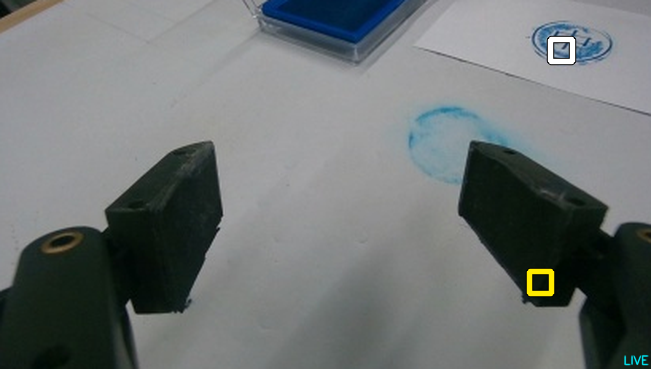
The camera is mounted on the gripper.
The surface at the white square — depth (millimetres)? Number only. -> 195
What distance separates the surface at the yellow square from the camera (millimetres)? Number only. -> 77
